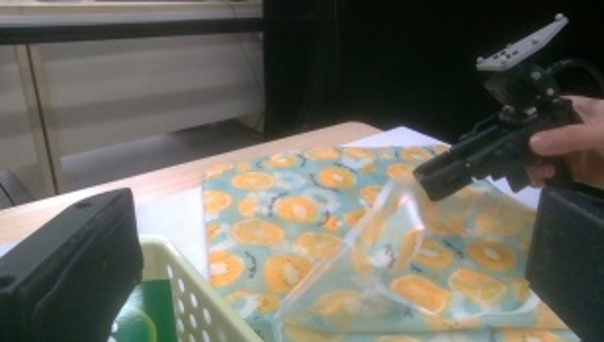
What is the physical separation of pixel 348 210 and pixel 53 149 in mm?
1307

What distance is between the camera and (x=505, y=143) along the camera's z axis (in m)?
0.360

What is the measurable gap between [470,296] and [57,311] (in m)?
0.354

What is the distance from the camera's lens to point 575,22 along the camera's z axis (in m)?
0.913

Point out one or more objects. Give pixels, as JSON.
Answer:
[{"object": "peak", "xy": [405, 208]}]

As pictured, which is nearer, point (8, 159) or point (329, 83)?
point (8, 159)

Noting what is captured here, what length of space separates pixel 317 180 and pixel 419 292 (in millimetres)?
202

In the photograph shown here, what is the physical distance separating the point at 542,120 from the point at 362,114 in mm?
1178

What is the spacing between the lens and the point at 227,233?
396 mm

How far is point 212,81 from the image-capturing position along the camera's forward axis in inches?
68.35

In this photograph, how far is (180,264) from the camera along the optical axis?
243 mm

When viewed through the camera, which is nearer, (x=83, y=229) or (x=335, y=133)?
(x=83, y=229)

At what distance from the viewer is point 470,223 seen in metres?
0.444

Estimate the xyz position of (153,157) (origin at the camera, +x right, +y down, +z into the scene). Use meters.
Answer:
(-0.672, -0.061, 1.903)

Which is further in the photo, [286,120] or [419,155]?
[286,120]

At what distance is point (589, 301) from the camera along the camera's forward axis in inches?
3.10

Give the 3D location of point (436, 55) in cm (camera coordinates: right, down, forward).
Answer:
(38.2, -32.7, 121.8)

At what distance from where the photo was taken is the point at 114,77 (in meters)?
1.469
